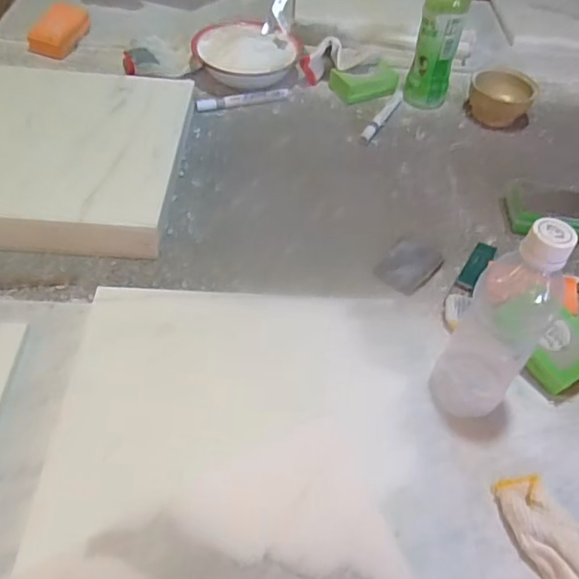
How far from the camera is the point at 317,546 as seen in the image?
15.61 inches

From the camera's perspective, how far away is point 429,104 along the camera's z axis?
86.1 centimetres

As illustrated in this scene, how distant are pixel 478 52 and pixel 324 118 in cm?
36.9

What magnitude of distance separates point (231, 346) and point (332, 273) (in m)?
0.151

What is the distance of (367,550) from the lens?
40.0cm

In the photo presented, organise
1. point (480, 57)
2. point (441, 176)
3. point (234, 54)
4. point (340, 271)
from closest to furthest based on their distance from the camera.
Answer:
point (340, 271), point (441, 176), point (234, 54), point (480, 57)

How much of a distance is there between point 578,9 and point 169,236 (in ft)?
3.267

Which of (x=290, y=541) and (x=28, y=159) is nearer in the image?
(x=290, y=541)

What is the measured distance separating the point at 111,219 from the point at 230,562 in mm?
364

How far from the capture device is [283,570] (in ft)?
1.278

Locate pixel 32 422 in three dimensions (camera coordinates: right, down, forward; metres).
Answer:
(-0.212, 0.110, 0.470)

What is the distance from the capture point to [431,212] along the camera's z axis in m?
0.712

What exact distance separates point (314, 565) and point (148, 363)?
0.227 m

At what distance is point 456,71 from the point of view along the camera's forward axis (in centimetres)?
94.8

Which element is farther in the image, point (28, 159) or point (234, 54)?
point (234, 54)

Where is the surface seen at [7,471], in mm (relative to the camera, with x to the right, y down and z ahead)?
(-221, 143, 447)

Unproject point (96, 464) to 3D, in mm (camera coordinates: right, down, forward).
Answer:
(-154, 139, 454)

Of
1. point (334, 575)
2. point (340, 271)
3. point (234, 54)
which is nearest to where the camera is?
point (334, 575)

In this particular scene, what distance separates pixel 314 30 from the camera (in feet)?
3.056

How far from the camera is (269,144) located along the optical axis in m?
0.772

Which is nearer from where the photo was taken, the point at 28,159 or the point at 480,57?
the point at 28,159

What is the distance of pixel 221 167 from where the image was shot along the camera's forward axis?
73.9 cm
